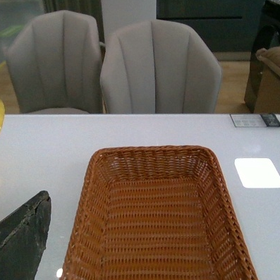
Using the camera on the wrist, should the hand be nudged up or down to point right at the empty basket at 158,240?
down
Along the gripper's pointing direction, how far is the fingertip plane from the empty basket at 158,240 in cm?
around 23.6 centimetres
